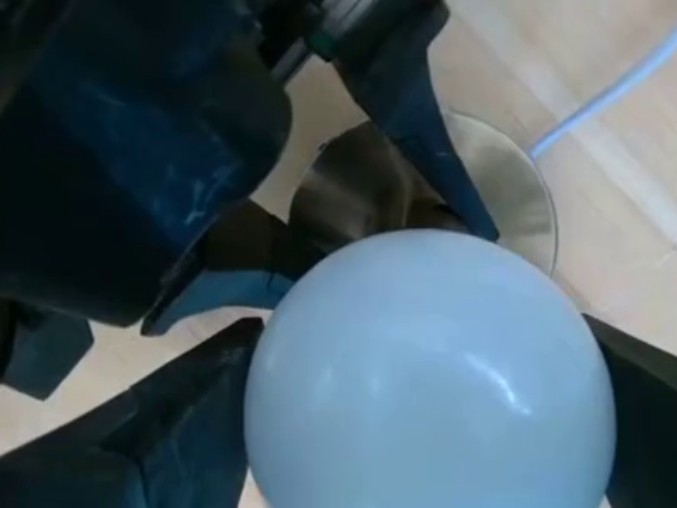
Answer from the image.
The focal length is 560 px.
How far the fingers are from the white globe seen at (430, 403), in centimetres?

~3.6 cm

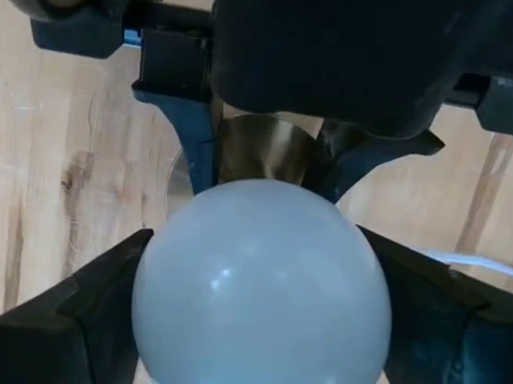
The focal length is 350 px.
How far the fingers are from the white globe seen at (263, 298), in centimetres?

~3.7 cm

